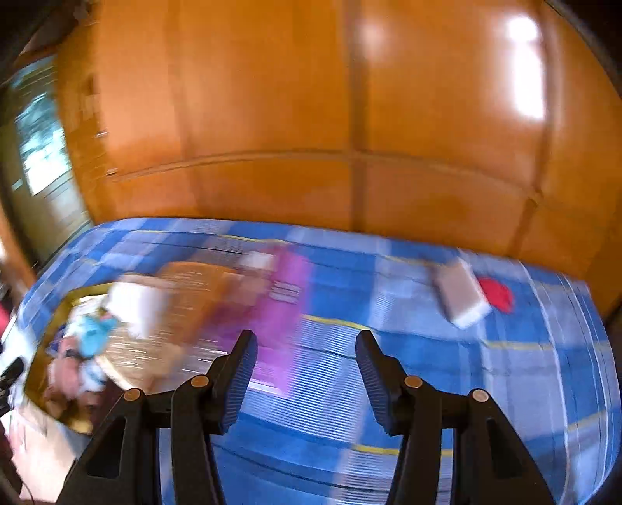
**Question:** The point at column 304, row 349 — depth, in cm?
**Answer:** 29.3cm.

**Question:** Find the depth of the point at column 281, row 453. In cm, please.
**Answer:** 19.4cm.

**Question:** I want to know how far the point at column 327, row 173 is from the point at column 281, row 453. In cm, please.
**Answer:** 44.5cm.

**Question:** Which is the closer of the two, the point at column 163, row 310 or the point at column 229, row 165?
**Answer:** The point at column 163, row 310.

